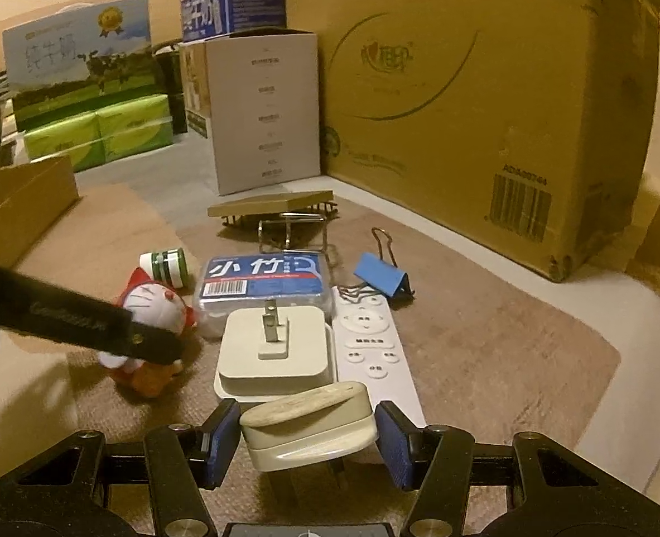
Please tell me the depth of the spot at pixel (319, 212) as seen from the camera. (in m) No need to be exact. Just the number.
0.41
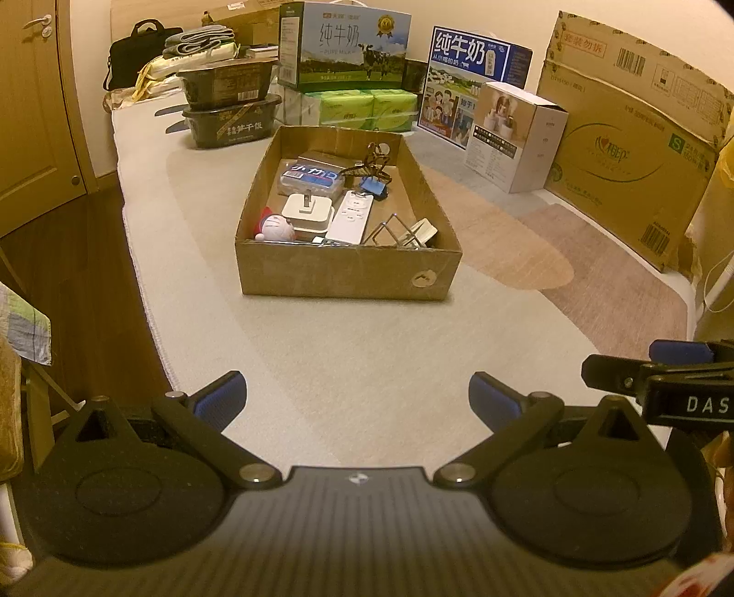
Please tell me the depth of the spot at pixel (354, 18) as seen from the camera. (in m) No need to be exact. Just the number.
0.54
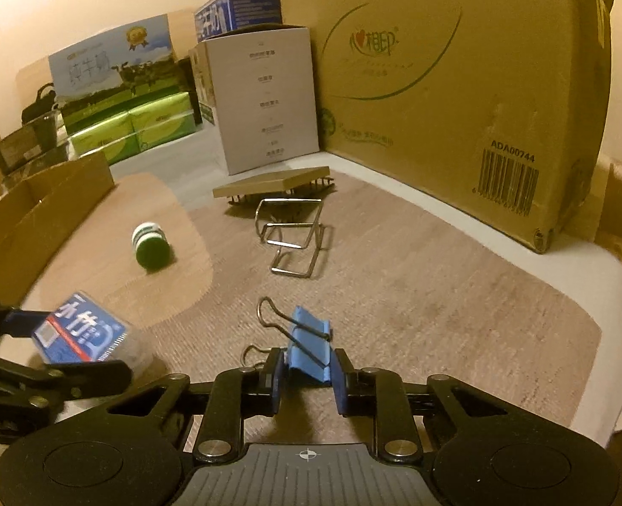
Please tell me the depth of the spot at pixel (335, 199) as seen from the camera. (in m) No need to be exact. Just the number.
0.32
